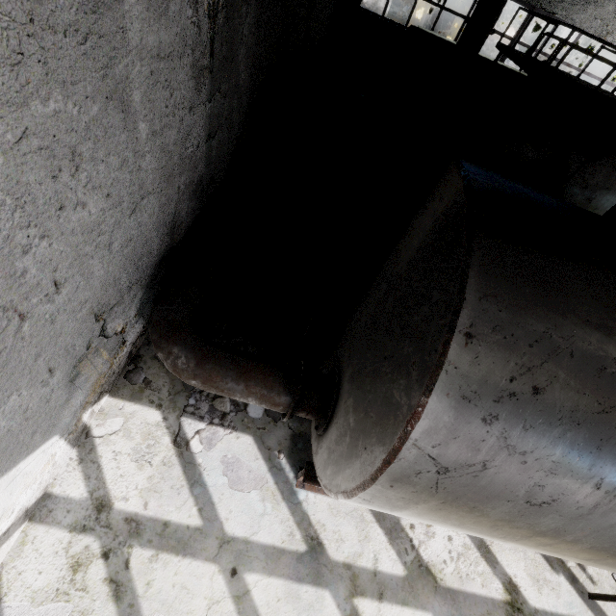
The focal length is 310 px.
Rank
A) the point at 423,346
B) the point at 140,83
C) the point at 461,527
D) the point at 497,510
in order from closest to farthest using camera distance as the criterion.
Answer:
the point at 423,346, the point at 497,510, the point at 461,527, the point at 140,83

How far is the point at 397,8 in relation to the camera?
31.2 metres

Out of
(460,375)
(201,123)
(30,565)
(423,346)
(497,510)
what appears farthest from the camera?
(201,123)

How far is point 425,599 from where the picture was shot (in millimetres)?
3732

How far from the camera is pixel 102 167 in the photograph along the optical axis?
2584mm

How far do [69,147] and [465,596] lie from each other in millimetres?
6235

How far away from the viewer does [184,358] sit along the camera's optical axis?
3477 mm

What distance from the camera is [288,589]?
11.3 ft

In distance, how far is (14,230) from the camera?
197cm

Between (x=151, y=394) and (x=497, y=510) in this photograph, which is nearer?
(x=497, y=510)

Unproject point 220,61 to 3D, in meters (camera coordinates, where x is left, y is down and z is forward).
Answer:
(1.19, -3.37, 4.20)

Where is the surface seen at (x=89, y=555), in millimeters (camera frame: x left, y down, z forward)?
(2244, 2540, 3156)

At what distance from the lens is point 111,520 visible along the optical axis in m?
3.37

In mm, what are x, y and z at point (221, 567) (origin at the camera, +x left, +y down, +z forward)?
(947, 2852, 3387)

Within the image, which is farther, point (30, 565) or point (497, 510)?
point (30, 565)

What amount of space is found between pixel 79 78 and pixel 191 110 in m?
1.95

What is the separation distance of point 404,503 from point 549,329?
5.21ft

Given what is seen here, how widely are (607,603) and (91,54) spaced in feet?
27.7

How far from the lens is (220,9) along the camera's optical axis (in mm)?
3729

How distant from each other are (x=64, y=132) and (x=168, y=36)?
1617mm

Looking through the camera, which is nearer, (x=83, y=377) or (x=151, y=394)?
(x=83, y=377)

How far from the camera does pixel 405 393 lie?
207cm

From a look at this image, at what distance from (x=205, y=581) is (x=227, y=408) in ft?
6.10
